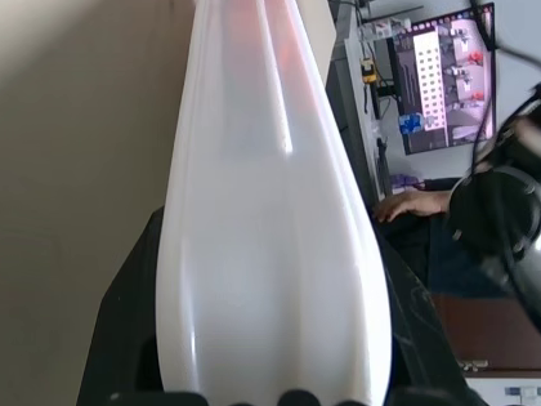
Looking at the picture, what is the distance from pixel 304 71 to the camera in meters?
0.111

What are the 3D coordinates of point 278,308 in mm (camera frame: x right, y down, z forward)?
(1, 15, 75)

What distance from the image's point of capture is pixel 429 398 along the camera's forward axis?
69 mm

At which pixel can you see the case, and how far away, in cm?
[265, 174], 8.9 cm

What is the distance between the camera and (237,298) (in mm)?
76

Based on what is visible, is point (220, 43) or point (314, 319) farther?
point (220, 43)

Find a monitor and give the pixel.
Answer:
[442,71]

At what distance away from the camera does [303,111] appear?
102 mm

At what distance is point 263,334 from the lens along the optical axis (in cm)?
7.4

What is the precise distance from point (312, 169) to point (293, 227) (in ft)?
0.044

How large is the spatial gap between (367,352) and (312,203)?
0.082 feet

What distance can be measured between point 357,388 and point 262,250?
0.024 metres

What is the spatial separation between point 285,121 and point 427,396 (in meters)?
0.054

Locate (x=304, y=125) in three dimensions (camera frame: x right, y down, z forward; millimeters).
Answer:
(6, -15, 99)

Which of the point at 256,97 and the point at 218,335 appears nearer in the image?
the point at 218,335

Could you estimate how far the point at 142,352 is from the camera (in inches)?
2.92

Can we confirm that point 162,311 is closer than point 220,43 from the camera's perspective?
Yes

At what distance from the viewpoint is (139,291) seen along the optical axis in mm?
84

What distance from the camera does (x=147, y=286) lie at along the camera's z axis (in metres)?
0.085
